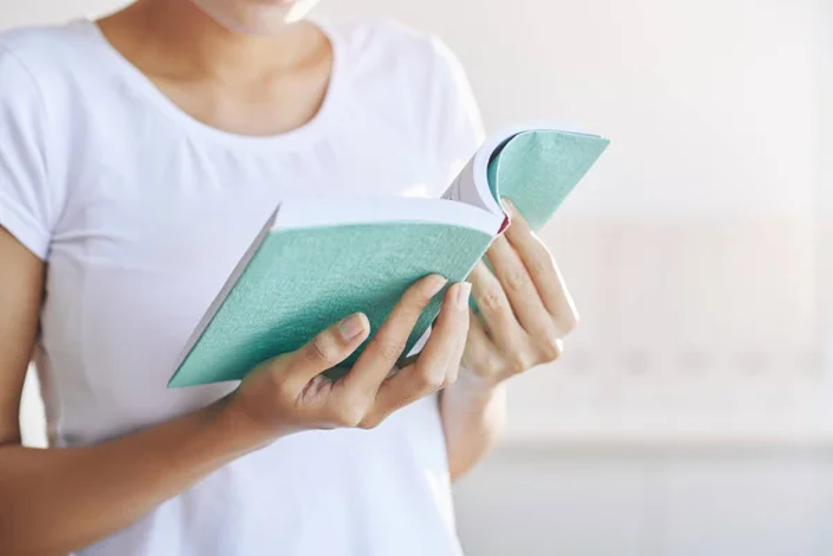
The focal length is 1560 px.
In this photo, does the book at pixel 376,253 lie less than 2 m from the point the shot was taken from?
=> yep
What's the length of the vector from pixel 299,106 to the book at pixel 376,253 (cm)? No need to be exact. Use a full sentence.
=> The vector from pixel 299,106 to the book at pixel 376,253 has a length of 29 cm.
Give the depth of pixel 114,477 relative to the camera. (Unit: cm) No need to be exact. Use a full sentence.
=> Looking through the camera, pixel 114,477 is about 94 cm away.
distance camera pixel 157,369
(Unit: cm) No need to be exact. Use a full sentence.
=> From the viewpoint of this photo, pixel 157,369 is 97 cm away.
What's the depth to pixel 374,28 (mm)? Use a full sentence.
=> From the lens, pixel 374,28 is about 1121 mm away.
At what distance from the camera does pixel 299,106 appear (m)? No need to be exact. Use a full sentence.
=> Seen from the camera, pixel 299,106 lies at a depth of 1.06 m.
